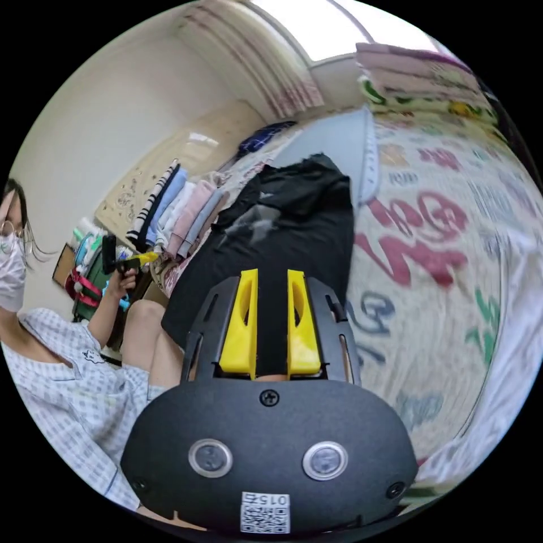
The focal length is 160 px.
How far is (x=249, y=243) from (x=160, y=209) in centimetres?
59.2

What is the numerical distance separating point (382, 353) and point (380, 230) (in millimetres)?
290

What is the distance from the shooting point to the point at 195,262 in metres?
0.714

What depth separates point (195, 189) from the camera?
0.900 m

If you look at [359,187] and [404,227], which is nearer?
[404,227]

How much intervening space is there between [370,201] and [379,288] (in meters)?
0.284

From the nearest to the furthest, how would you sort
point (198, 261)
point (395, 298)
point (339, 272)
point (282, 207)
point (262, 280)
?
point (395, 298)
point (339, 272)
point (262, 280)
point (282, 207)
point (198, 261)

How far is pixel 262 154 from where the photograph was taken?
129.8 cm

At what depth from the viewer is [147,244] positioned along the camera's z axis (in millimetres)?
669

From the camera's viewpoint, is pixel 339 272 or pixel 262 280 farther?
pixel 262 280

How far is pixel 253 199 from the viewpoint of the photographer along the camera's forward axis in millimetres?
721

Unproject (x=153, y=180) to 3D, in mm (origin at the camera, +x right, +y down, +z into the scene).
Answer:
(-1399, -1134, 1377)

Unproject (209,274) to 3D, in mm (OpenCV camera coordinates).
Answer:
(-240, -6, 591)

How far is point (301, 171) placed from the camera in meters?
0.636

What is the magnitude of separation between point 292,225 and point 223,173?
5.270ft

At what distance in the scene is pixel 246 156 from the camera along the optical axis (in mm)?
1671

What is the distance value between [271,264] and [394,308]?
321 millimetres

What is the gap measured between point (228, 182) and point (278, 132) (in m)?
1.292

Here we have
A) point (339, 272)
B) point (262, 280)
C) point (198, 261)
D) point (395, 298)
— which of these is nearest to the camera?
point (395, 298)

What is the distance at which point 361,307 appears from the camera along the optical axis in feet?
0.942

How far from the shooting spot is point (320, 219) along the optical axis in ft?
1.413

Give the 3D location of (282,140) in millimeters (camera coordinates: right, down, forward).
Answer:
(122, -1441, 1337)

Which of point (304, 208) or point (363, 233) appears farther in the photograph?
point (304, 208)
